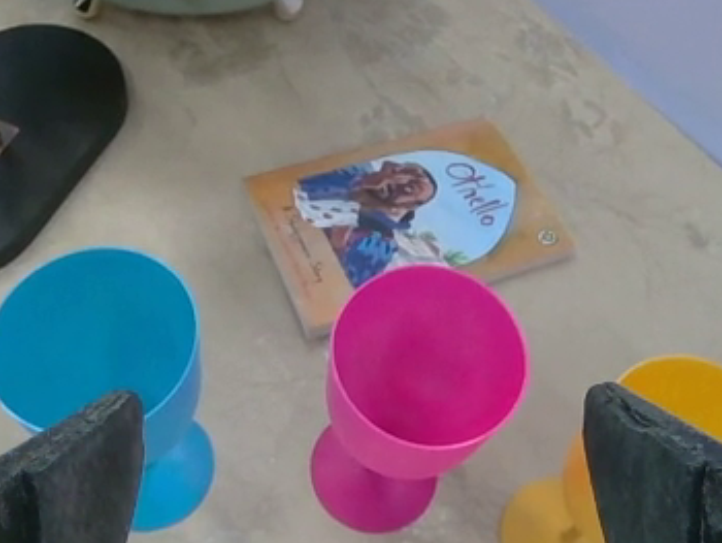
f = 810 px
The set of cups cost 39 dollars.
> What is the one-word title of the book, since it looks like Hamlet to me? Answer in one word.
Othello
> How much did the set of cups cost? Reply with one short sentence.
The set of cups cost 39 dollars.
> So which is further, pixel (x=535, y=281) or pixel (x=685, y=444)?
Pixel (x=535, y=281)
> How far is pixel (x=161, y=85) from where the picture was taken, in inches? No need to be exact.
24in
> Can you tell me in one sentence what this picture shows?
Blue, pink and yellow-orange goblets stand on a mottled beige surface near an illustrated book, with a dark gripper's fingers at the bottom edge.
> What's the camera depth reading for the orange plastic goblet located at (x=714, y=403), in inches? No need to be exact.
14in
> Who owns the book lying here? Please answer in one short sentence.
I can't tell from the photo who owns the book.
> Which one is closer to the lens, the pink plastic goblet located at (x=425, y=376) or pixel (x=644, y=329), in this image?
The pink plastic goblet located at (x=425, y=376)
